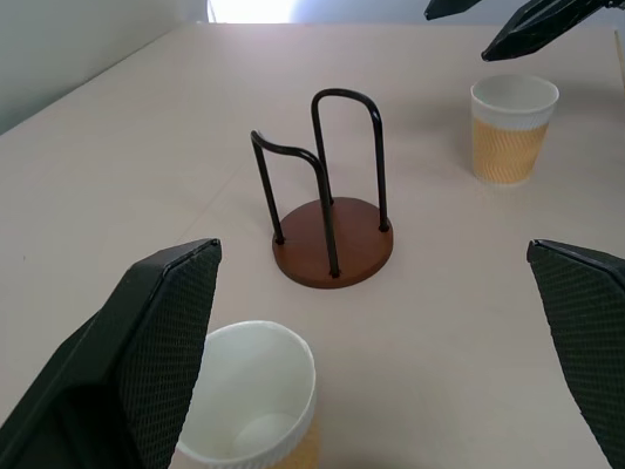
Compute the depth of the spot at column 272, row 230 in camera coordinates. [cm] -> about 42.3 cm
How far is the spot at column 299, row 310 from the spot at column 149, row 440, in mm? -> about 288 mm
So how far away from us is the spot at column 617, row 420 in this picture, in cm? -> about 7.3 cm
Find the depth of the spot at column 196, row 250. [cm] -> about 9.1 cm
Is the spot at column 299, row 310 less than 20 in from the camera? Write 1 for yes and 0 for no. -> 1
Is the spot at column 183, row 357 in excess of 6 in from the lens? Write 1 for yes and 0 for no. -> 0
